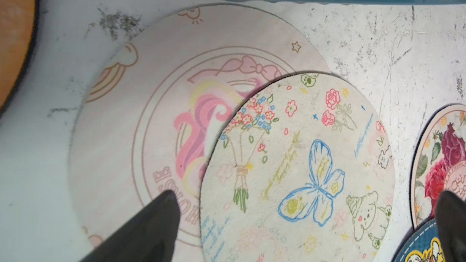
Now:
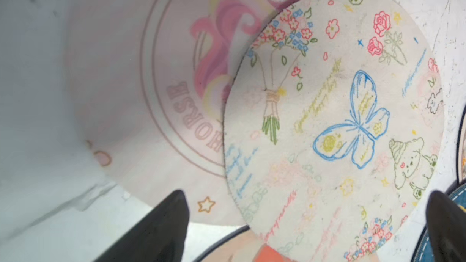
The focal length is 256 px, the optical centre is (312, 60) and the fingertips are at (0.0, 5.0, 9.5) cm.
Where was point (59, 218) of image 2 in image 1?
out of view
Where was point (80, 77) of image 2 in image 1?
[82, 172]
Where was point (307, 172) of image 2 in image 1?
[273, 234]
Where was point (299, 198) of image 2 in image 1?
[267, 260]
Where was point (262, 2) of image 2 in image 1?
[232, 94]
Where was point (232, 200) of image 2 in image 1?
out of view
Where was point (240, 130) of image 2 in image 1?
[214, 203]
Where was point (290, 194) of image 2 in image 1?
[259, 257]
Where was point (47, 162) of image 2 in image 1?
[48, 249]
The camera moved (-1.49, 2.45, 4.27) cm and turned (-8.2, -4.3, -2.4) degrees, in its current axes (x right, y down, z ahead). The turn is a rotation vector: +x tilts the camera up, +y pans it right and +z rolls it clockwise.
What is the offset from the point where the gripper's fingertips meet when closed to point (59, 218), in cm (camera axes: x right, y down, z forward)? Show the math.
In image 1: out of view, so can't triangulate
Estimated depth ≈ 11.1 cm
Right of the camera ≈ -11.0 cm
Down from the camera ≈ 6.5 cm
From the fingertips = (right, down, depth) - fingertips = (-11.0, 6.5, 11.1) - (0.0, 5.0, 9.5) = (-11.0, 1.5, 1.6) cm
Would closing now pinch that exact spot? no
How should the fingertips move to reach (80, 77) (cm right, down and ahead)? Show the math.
In image 1: (82, 172)
Lens distortion: small, but non-square pixels can throw off triangulation
Estimated depth ≈ 11.0 cm
Right of the camera = (x - centre x) * depth / focal length = (80 - 312) * 11.0 / 256 = -10.0 cm
Down from the camera = (y - centre y) * depth / focal length = (77 - 60) * 11.0 / 256 = 0.7 cm
From the fingertips = (right, down, depth) - fingertips = (-10.0, 0.7, 11.0) - (0.0, 5.0, 9.5) = (-10.0, -4.3, 1.5) cm
Would closing now pinch that exact spot? no
